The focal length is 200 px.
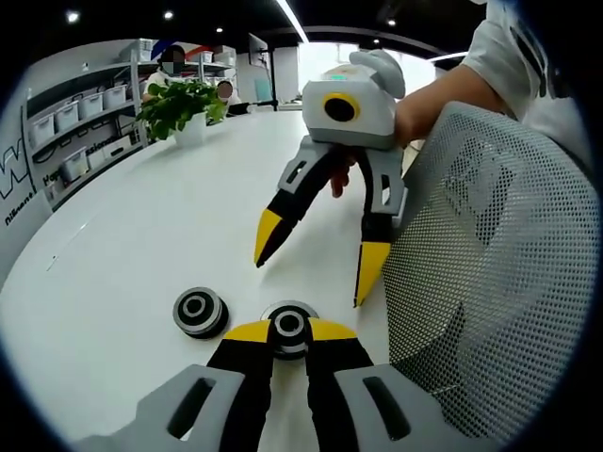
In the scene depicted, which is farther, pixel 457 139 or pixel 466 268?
pixel 457 139

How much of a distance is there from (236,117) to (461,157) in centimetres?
167.0

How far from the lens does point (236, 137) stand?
69.1 cm

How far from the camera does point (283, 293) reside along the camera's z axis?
163 mm

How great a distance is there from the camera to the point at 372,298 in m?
0.157

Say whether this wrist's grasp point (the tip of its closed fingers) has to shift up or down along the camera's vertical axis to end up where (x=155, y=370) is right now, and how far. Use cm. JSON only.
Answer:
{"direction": "down", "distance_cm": 5.2}

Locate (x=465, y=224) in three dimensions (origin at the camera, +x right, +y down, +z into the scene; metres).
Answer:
(0.152, -0.004, 0.132)

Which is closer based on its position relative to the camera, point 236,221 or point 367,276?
point 367,276

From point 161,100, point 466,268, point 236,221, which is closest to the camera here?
point 466,268

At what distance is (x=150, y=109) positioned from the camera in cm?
46.8

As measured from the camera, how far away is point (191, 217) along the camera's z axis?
25.6 cm

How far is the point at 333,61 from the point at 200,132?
201.62 inches

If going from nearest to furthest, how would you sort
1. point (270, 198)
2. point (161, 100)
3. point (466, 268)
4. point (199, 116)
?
point (466, 268) < point (270, 198) < point (161, 100) < point (199, 116)

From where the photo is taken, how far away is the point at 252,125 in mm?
897

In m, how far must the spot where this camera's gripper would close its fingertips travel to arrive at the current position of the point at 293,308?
0.020

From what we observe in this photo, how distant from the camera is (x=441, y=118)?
15.6cm

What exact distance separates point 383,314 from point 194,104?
796 mm

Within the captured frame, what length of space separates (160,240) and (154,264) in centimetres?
4.4

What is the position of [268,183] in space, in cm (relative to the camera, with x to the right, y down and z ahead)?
(-5.0, -7.9, 33.1)

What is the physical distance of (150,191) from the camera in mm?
348

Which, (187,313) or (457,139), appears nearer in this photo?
(187,313)

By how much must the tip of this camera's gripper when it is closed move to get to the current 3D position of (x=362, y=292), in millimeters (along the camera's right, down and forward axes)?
(42, -14, 15)

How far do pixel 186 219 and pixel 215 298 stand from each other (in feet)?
0.542

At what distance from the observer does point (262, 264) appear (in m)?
0.174

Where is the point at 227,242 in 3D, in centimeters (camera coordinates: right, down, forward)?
(-7.9, 1.5, 21.4)

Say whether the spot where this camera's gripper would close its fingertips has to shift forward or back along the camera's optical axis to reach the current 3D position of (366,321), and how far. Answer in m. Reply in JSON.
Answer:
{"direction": "forward", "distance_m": 0.024}

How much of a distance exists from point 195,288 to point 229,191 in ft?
0.671
